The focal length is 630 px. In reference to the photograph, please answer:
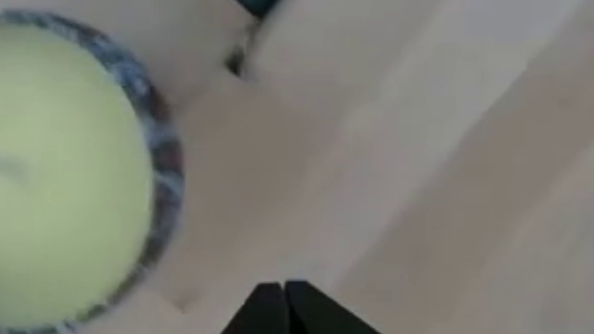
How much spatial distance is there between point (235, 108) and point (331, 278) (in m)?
0.091

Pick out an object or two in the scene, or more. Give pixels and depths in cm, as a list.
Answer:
- patterned tin (10, 172): 10.1 cm

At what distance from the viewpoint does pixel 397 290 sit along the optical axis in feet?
0.990

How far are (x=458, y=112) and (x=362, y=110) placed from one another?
4.3 cm

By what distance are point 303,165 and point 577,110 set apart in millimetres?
125

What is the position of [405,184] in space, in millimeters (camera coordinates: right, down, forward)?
(48, 8, 297)

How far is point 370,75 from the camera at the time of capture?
0.291 m

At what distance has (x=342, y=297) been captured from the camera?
30.0 centimetres

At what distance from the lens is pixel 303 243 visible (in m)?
0.295

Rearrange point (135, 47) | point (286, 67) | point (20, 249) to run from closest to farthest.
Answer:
point (20, 249)
point (135, 47)
point (286, 67)

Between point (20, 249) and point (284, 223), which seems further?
point (284, 223)

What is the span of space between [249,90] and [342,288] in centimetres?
10.1

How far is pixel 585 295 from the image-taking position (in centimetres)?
31.1

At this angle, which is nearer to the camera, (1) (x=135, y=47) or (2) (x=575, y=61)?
(1) (x=135, y=47)

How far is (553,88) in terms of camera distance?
0.300 meters

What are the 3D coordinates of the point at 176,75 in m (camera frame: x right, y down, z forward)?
(-0.027, -0.020, 0.138)

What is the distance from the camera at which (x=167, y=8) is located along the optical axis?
0.136 meters

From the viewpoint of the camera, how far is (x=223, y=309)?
0.966ft
